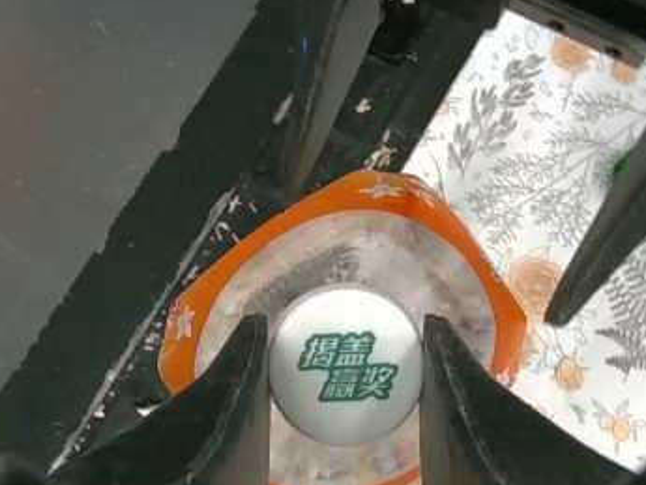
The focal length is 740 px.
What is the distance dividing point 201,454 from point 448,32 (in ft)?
1.591

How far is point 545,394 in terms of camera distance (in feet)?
1.456

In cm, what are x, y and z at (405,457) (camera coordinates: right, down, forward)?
(2.1, 5.4, 18.5)

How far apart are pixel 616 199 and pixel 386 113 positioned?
12.37 inches

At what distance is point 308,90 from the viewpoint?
0.699ft

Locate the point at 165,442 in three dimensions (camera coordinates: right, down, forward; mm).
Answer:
(-18, 23, 86)

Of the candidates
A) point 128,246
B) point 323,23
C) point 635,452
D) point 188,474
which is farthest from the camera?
point 128,246

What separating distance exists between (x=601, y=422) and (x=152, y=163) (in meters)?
0.330

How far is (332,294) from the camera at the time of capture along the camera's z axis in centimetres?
13.6

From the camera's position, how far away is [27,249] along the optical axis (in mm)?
479

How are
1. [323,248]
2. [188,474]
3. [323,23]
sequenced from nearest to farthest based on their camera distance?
[188,474] → [323,248] → [323,23]

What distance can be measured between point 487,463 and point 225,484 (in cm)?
2.7

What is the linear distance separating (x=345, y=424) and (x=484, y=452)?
0.183 ft

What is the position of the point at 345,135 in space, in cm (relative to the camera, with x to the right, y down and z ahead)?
(1.6, -7.3, 50.3)

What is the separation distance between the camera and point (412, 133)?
502 millimetres

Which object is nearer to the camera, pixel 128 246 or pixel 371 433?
pixel 371 433

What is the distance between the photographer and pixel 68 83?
0.514 metres

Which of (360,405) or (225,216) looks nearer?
(360,405)

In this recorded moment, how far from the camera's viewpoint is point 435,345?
125 mm

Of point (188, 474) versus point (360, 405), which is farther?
point (360, 405)

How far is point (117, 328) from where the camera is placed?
1.515 feet

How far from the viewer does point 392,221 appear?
0.599 feet

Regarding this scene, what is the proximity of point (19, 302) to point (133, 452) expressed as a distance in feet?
1.385
